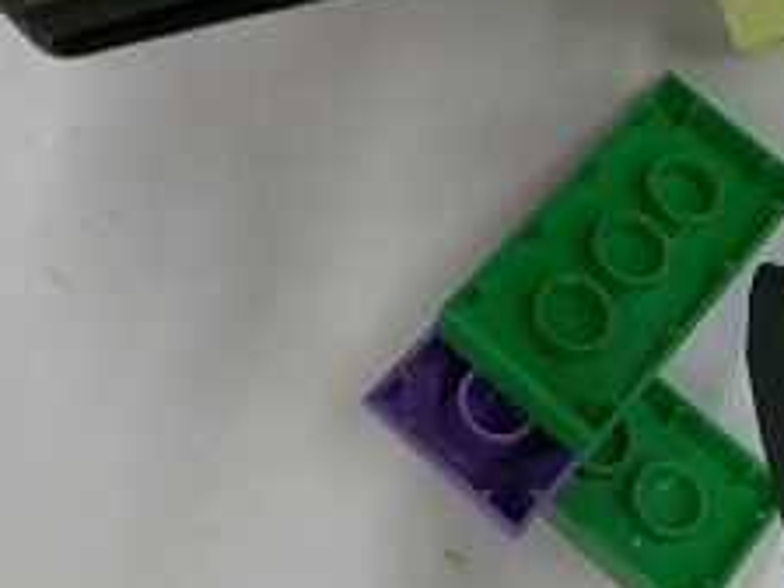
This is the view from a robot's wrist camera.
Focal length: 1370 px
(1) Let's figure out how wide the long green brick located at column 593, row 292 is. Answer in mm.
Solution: About 31 millimeters
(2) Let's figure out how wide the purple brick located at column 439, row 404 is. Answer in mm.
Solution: About 16 millimeters
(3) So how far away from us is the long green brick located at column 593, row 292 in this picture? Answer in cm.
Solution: About 21.8 centimeters
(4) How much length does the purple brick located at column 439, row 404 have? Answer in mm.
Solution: About 32 millimeters
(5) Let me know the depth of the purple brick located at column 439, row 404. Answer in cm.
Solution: About 21.7 centimeters
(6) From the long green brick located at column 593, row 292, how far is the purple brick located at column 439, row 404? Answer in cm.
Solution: About 3.0 centimeters
